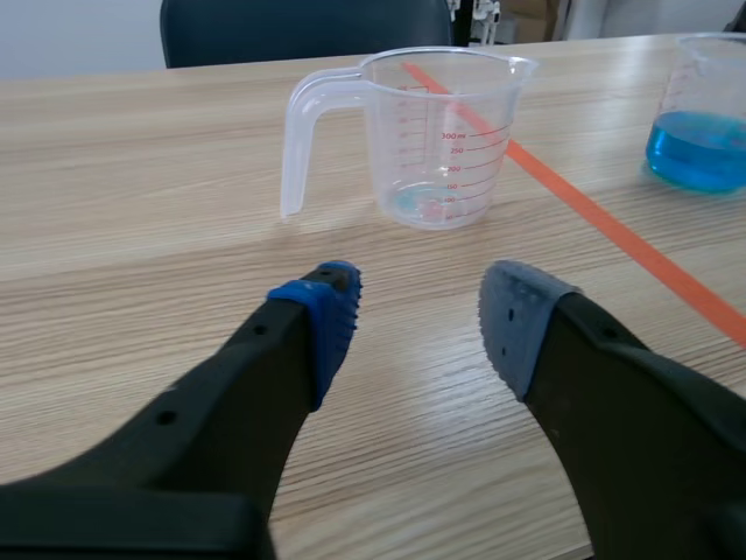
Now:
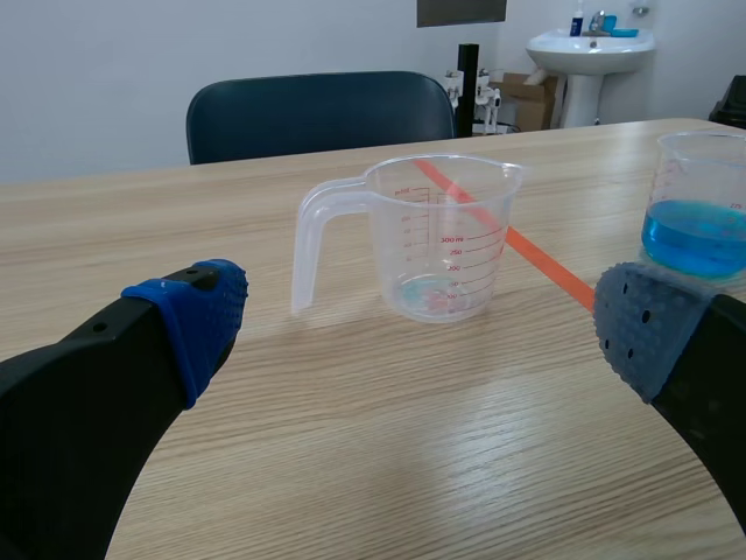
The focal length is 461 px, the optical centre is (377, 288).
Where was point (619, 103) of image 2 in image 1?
[625, 22]
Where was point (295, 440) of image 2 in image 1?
hidden
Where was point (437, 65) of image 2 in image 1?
out of view
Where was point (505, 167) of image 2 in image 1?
[512, 61]
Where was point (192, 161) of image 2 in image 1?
[169, 65]
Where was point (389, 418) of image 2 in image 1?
[384, 320]
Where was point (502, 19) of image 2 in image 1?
out of view
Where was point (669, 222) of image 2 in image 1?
[678, 132]
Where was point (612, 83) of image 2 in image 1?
[618, 2]
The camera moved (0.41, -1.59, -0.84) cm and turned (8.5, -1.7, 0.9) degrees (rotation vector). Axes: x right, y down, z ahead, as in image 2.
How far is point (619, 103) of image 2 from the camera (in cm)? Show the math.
In image 1: (625, 22)
Lens distortion: small
Corrected for the turn = (625, 22) rotated by (-8.5, 1.7, -0.9) degrees = (621, 100)
Parallax in y = 100 - 103 = -3 px, too small to triangulate
Estimated depth ≈ 231.0 cm
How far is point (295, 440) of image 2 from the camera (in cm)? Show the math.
In image 1: hidden, so can't triangulate
Estimated depth ≈ 21.8 cm
